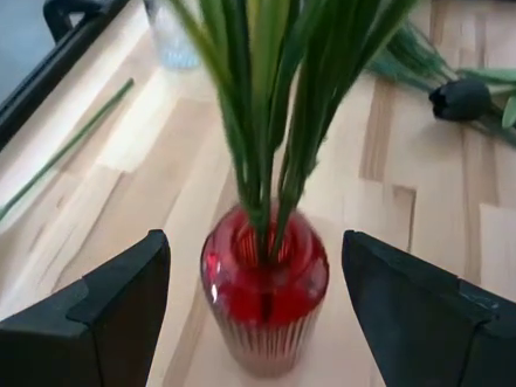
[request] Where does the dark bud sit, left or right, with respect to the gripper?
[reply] right
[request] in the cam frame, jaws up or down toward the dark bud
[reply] up
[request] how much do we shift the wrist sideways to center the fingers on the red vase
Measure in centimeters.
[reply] right: 0.4 centimeters
